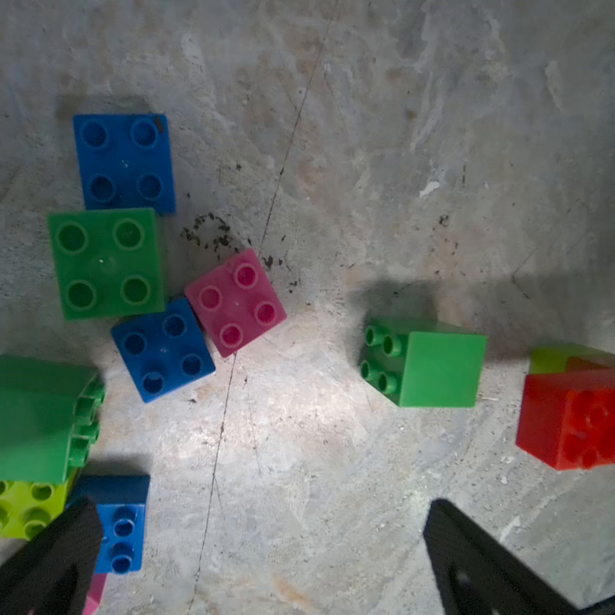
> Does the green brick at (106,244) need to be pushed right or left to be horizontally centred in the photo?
right
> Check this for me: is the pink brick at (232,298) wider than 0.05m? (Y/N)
N.
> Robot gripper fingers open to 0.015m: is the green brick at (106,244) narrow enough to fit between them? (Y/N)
N.
